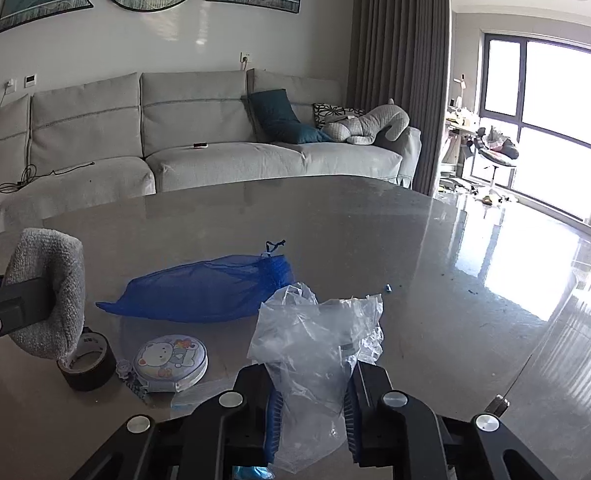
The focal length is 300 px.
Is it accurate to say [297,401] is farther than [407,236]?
No

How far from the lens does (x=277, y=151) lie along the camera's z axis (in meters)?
1.410

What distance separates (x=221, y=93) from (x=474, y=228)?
5.661 ft

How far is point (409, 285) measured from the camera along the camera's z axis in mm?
317

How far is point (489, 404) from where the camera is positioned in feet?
0.532

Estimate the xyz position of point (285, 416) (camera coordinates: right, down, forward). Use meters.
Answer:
(-0.004, 0.064, 0.097)

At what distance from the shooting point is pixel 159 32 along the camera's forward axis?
1517 mm

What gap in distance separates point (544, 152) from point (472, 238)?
11.334 feet

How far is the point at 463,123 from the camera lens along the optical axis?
2731mm

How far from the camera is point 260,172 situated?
53.21 inches

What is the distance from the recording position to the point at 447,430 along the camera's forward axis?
62mm

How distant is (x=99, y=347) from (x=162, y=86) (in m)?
1.826

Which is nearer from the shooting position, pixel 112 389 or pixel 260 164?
pixel 112 389

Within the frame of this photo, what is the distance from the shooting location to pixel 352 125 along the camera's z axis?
180.5cm

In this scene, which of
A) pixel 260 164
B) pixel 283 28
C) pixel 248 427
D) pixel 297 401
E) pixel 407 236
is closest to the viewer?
pixel 248 427

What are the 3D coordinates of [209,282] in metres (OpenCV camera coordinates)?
(-0.077, 0.037, 0.262)

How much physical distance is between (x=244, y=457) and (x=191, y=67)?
7.256 ft

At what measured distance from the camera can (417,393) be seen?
18.0 centimetres

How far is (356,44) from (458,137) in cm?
156.5

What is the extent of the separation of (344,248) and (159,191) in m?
1.003

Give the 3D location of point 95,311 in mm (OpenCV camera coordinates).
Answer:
(-200, 65, 247)

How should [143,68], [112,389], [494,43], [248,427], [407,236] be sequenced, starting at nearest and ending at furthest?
[248,427]
[112,389]
[407,236]
[143,68]
[494,43]

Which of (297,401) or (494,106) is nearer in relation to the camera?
(297,401)
